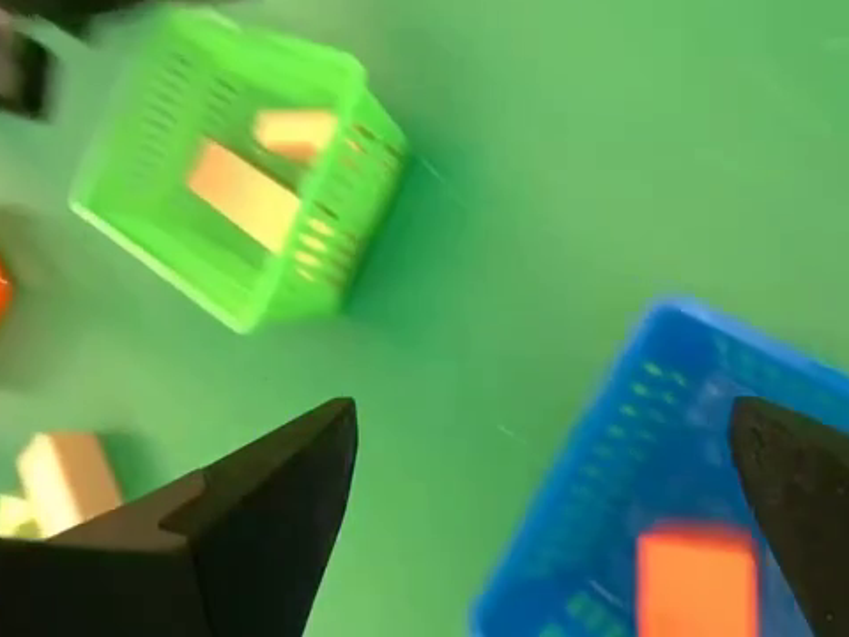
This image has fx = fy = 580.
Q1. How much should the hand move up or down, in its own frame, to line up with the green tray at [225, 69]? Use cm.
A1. up 7.4

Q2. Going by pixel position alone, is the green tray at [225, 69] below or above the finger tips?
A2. above

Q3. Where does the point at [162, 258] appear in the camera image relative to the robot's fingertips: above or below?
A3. above

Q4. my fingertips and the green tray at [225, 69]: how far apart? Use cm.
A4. 28.2

